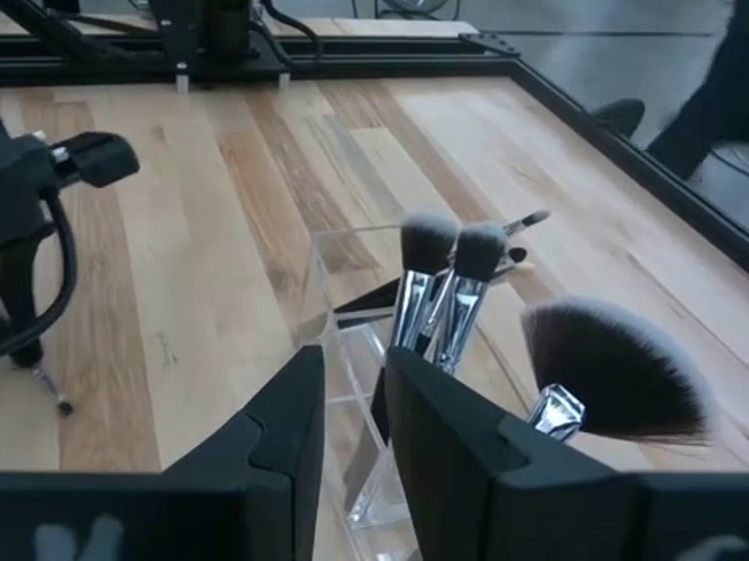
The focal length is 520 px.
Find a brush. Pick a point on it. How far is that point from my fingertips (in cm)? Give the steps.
Where the fingertips would meet: pixel (356, 363), depth ~ 10.9 cm
Brush: pixel (619, 381), depth ~ 17.1 cm
Ahead = object depth - fingertip depth = 17.1 - 10.9 = 6.2 cm
Right of the fingertips ~ 9.3 cm
Down from the fingertips ~ 1.7 cm
Straight-line distance = sqrt(ahead**2 + right**2 + down**2) = sqrt(6.2**2 + 9.3**2 + 1.7**2) = 11.3 cm
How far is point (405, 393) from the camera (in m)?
0.089
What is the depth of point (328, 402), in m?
0.288
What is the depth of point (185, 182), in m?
0.411
